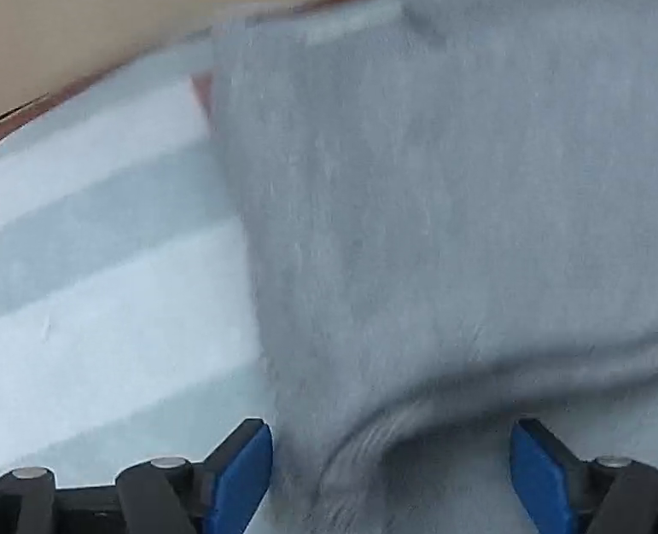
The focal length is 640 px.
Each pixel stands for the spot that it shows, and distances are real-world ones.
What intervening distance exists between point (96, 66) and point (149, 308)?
0.188m

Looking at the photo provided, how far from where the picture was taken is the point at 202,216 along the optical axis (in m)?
0.263

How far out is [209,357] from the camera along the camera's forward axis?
214mm

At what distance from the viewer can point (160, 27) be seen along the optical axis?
0.349m

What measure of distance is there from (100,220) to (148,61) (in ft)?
0.444

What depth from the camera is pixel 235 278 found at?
0.237 m

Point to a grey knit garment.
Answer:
(504, 166)

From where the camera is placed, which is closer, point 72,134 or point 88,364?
point 88,364

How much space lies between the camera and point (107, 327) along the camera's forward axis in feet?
0.756

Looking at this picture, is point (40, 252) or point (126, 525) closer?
point (126, 525)

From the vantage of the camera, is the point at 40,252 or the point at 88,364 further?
the point at 40,252

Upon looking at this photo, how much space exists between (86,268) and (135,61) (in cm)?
16.1

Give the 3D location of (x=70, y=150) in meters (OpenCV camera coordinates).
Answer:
(-0.136, -0.061, 0.316)

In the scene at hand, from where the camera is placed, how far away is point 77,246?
0.865 ft

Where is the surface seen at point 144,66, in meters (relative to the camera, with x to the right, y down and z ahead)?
(-0.110, -0.118, 0.359)

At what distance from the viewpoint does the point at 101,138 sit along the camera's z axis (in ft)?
1.037

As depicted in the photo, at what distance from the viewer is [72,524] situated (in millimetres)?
90

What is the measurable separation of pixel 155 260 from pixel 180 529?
0.592 feet
